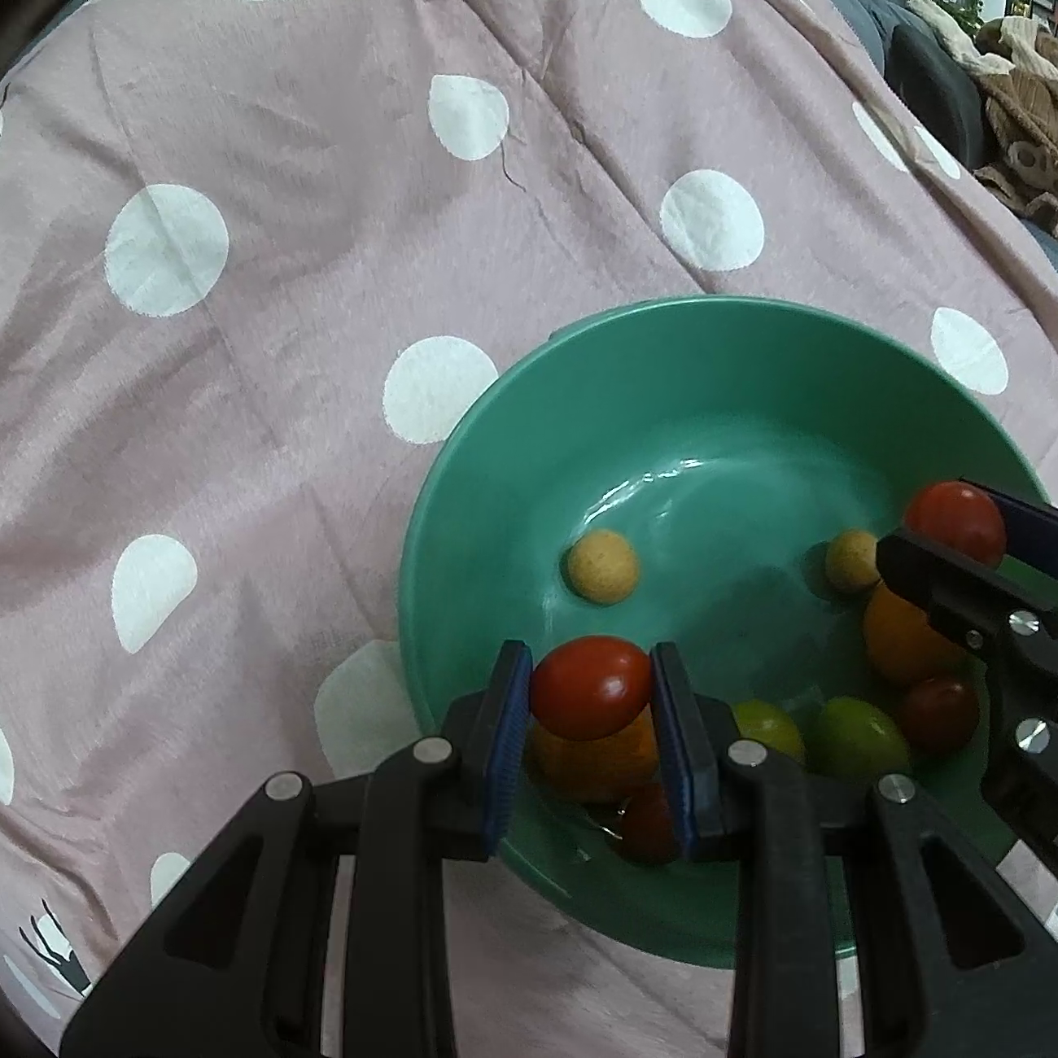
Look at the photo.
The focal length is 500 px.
Would you say the small yellow fruit located at [601, 560] is wider than 1 centimetre? yes
Using depth, how far is the red tomato located at [592, 684] from the small yellow fruit located at [601, 560]? 7.8 centimetres
